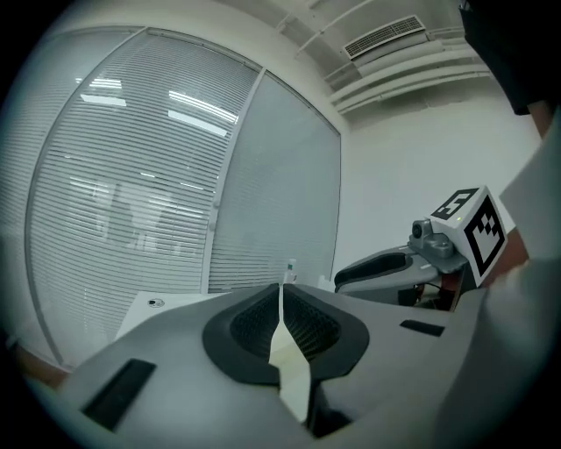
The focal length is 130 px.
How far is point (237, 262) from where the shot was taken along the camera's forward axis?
2.235ft

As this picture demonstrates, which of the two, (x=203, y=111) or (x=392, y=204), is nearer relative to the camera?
(x=203, y=111)

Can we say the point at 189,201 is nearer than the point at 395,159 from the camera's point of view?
Yes

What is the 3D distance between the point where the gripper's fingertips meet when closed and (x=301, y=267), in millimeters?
942

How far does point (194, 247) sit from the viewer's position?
1.797 ft

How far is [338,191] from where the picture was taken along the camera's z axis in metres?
1.369

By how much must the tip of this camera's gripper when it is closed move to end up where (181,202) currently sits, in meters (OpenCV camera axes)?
(-0.471, -0.142, 0.403)

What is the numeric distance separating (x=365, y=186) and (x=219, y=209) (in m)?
1.344

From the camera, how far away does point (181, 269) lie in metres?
0.508

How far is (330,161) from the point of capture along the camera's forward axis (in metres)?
1.267

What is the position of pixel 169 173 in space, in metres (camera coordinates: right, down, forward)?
(-0.514, -0.221, 0.474)

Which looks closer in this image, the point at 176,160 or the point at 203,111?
the point at 176,160

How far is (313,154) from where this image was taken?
43.11 inches

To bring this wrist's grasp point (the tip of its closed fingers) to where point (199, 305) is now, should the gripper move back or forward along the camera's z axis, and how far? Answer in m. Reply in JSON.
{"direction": "back", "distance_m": 0.044}

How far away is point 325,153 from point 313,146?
200 mm

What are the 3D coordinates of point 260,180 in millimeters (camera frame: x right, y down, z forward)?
(-132, -252, 776)

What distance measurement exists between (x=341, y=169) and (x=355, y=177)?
19.3 cm

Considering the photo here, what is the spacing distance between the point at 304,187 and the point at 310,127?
2.078 feet

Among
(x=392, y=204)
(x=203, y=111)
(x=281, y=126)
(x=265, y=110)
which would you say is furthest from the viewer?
(x=392, y=204)

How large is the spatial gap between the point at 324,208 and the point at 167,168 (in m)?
1.169

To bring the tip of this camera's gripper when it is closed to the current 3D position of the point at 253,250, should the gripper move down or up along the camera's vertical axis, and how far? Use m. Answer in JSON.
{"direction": "down", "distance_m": 0.114}

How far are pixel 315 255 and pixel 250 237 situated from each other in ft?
2.043

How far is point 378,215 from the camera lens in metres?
1.073

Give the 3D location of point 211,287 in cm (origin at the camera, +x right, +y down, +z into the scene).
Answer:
(-36.3, 33.8, 58.9)

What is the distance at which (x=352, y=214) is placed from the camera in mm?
1249

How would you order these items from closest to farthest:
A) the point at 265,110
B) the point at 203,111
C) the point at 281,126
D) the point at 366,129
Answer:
the point at 203,111
the point at 265,110
the point at 281,126
the point at 366,129

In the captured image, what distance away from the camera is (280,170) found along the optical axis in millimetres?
865
